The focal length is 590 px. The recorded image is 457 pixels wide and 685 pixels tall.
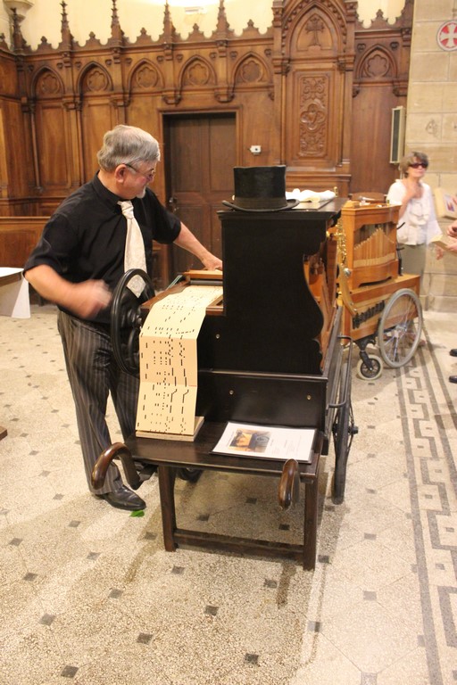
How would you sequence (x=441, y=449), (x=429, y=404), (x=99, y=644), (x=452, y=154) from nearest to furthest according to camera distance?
(x=99, y=644), (x=441, y=449), (x=429, y=404), (x=452, y=154)

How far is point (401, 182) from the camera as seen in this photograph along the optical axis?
520 centimetres

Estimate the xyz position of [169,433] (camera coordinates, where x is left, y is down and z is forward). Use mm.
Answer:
(207, 317, 2055)

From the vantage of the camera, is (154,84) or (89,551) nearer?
(89,551)

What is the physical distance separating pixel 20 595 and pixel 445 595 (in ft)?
5.31

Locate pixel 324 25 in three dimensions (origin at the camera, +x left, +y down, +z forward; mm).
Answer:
(-1125, -3722, 6895)

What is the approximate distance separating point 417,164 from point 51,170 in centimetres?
530

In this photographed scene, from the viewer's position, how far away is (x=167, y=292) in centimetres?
238

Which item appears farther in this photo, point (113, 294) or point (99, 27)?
point (99, 27)

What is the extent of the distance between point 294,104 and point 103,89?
259 cm

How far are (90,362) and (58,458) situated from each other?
3.48ft

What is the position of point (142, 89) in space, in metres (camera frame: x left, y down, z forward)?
(1.12, -3.29, 7.64)

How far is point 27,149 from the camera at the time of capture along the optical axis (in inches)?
323

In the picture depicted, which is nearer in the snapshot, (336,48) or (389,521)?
(389,521)

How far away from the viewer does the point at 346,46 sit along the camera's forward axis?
681 centimetres

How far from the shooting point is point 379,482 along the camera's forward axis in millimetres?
3043

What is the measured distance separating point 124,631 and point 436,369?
346 centimetres

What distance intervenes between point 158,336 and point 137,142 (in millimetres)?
777

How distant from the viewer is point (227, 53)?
727cm

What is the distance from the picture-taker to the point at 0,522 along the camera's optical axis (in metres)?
2.77

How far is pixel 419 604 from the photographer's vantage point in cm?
216

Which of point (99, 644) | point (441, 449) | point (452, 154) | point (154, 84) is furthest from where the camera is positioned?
point (154, 84)

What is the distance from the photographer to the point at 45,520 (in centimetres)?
277
